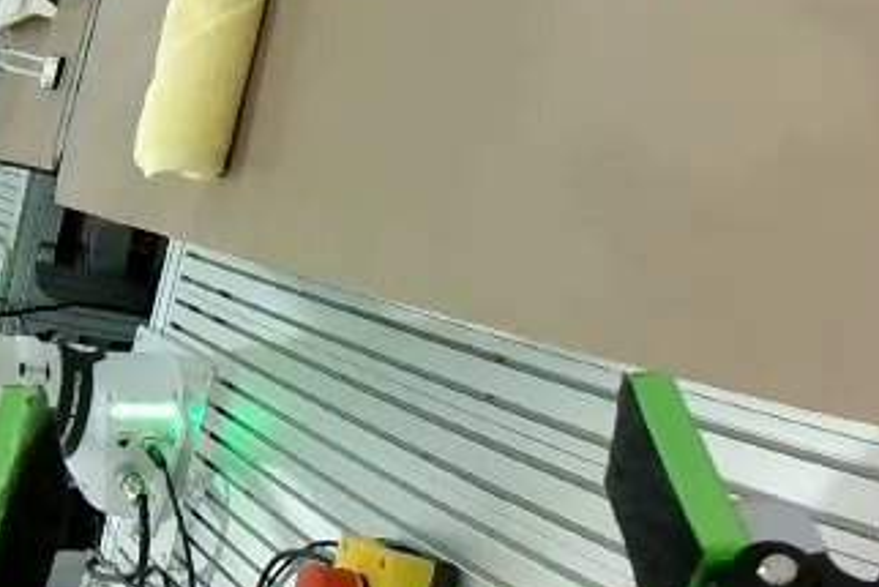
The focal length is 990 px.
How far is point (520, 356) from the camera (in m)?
0.674
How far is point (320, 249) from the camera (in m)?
0.656
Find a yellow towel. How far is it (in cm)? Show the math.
Position in the image: (208, 45)
Edge pixels: (159, 40), (252, 61)
Span in the image = √((252 - 159)² + (61 - 40)²) = 95 px
Physical span ≈ 7.8 cm
Distance = focal length · physical span / span in the image = 990 · 7.8 / 95 = 81.3 cm
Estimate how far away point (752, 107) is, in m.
0.391
